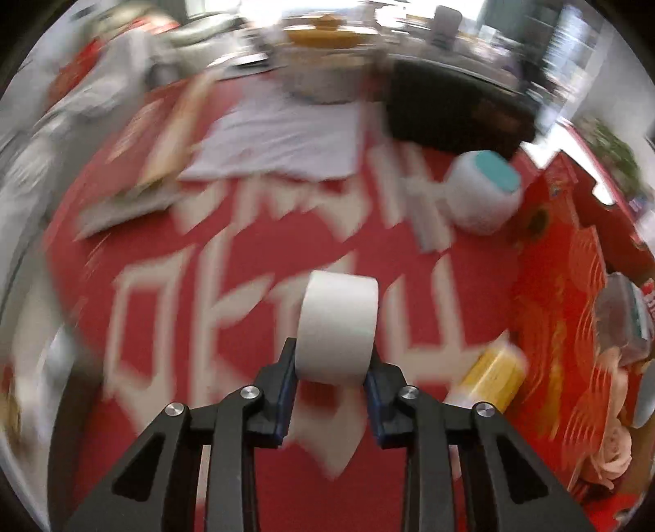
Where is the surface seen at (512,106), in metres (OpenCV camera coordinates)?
(0.171, -0.163, 0.146)

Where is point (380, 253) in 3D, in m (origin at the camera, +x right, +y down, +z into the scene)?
(0.037, -0.020, 0.181)

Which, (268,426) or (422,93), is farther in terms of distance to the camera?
(422,93)

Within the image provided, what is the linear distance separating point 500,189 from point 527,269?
0.220 feet

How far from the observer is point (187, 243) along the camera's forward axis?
6.94 inches

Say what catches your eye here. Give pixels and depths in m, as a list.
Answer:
- jar (483, 197): 0.151 m
- white roll (338, 327): 0.090 m
- red cloth (293, 491): 0.116 m

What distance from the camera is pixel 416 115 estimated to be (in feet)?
0.612

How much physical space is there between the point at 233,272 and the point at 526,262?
228 millimetres

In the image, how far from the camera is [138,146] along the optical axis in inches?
7.71

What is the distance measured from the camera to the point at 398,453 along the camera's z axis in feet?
0.423

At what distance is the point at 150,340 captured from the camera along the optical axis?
0.477ft

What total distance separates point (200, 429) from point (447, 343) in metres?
0.156

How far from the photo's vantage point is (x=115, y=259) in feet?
0.547

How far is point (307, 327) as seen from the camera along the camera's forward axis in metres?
0.090

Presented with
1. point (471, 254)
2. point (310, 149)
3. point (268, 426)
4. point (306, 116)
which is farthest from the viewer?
point (306, 116)

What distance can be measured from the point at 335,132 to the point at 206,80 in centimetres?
24.6

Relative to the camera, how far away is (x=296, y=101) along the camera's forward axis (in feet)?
0.801

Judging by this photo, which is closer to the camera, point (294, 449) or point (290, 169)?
point (294, 449)
